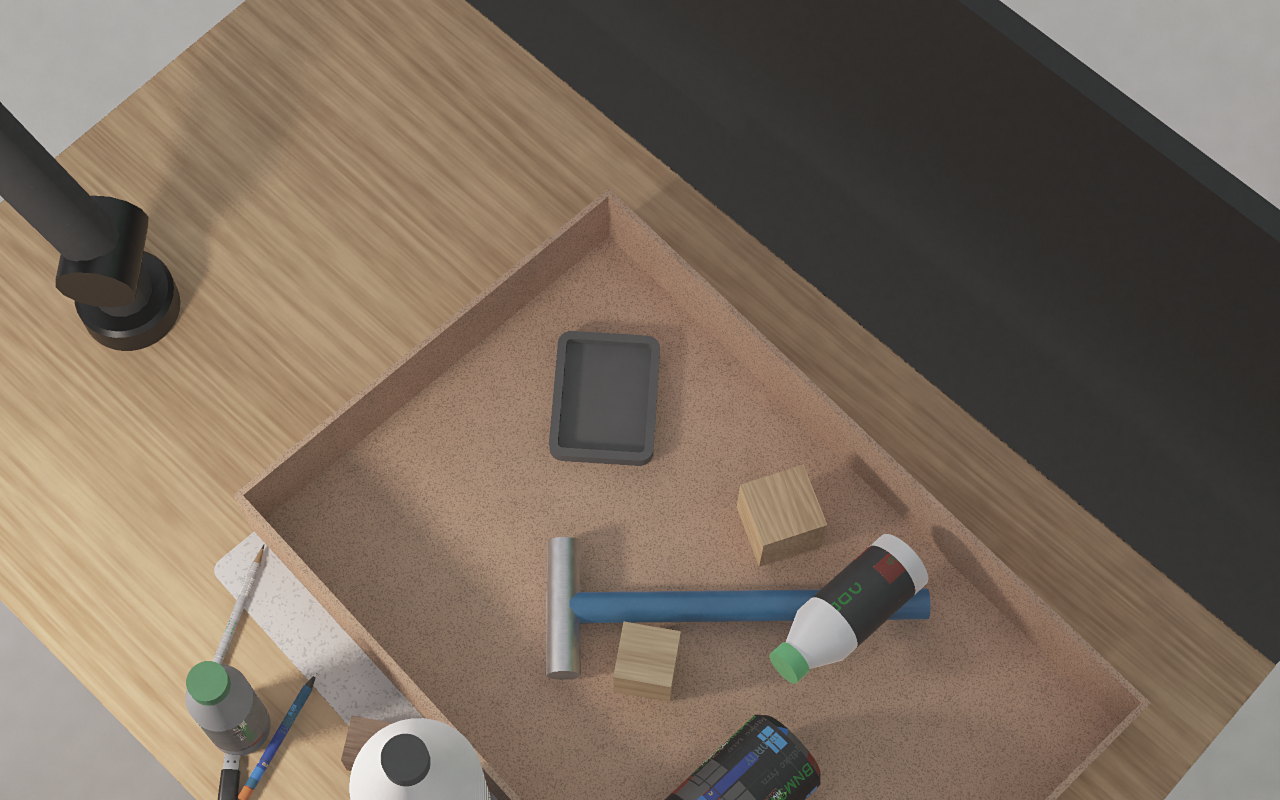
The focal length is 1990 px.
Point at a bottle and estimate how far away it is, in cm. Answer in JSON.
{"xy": [850, 607], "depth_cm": 152.0}
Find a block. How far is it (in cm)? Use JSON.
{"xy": [781, 515], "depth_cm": 157.4}
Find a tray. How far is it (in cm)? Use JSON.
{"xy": [604, 398], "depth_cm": 166.6}
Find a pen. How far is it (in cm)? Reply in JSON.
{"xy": [277, 740], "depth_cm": 155.0}
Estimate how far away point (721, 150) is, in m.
1.854
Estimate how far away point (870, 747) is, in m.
1.557
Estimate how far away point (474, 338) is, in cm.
167.3
